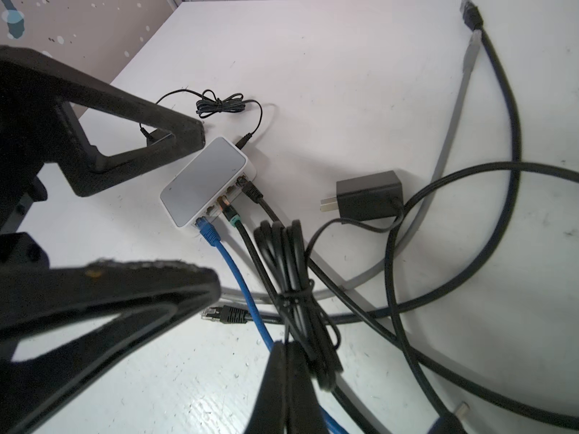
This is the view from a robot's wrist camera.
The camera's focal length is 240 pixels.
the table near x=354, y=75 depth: 292 mm
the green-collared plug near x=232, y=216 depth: 245 mm
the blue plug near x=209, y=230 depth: 245 mm
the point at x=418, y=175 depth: 220 mm
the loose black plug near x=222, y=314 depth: 215 mm
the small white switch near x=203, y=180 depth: 269 mm
